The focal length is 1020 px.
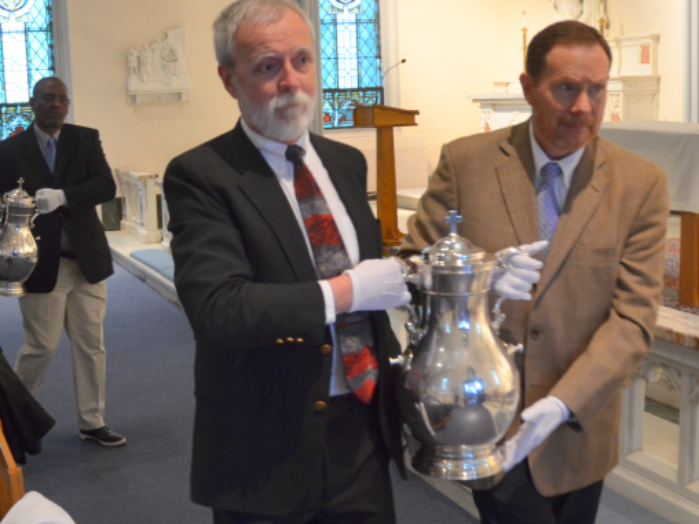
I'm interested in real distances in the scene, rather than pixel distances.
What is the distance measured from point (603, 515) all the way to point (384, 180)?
2.96 metres

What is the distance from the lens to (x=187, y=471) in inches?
168

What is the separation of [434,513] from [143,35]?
31.5ft

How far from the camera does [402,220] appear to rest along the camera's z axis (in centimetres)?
1070

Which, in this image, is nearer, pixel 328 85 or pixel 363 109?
pixel 363 109

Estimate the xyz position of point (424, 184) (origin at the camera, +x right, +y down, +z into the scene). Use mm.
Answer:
(974, -1006, 13350)

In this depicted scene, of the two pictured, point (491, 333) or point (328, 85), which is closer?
point (491, 333)

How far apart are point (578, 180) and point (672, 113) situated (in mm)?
9356

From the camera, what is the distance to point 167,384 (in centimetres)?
560

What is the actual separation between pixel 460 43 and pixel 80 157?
404 inches

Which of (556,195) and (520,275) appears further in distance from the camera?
(556,195)

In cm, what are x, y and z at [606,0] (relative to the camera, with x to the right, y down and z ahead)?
(289, -295, 1161)

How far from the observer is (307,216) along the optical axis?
1741mm

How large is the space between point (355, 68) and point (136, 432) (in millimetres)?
9644

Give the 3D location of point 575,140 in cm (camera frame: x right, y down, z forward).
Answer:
(41, -22, 189)

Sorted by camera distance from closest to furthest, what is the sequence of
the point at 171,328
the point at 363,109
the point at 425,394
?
the point at 425,394 < the point at 363,109 < the point at 171,328

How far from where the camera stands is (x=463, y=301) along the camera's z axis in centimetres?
162

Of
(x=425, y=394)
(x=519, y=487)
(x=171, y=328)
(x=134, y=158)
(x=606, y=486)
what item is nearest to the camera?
(x=425, y=394)

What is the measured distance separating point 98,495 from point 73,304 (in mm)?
814

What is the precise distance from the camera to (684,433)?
3237 millimetres

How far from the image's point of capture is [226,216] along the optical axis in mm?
1668

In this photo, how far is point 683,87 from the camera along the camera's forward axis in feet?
34.4

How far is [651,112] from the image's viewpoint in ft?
36.1
